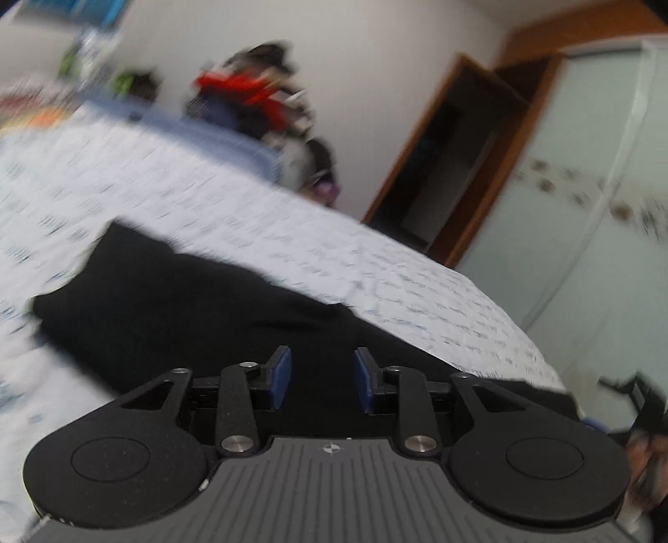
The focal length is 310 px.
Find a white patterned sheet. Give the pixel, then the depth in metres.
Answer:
[209,196], 0.494 metres

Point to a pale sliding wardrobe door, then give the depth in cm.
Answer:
(585, 188), 90.7 cm

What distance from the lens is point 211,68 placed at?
178.4 centimetres

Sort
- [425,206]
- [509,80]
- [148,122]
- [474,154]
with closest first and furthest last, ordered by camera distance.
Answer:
[148,122] < [509,80] < [474,154] < [425,206]

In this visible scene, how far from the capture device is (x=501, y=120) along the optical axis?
2.424 meters

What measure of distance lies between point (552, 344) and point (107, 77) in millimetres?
2956

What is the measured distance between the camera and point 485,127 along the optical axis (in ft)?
9.369

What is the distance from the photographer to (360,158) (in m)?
2.448

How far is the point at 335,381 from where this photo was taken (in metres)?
0.258

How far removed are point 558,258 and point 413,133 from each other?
179.0cm

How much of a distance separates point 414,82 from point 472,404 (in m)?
2.747

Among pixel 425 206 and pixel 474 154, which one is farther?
pixel 425 206

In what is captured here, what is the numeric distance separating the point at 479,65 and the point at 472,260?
74.70 inches

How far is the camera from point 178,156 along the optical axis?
60.4cm

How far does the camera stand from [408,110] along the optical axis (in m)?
2.262

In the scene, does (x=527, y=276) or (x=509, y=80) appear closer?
(x=527, y=276)

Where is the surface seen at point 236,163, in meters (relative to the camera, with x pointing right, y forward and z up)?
(-0.333, 1.026, 0.413)

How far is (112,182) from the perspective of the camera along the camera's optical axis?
0.358m

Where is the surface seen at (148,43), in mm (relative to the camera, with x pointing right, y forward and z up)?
(-1670, 1856, 2177)
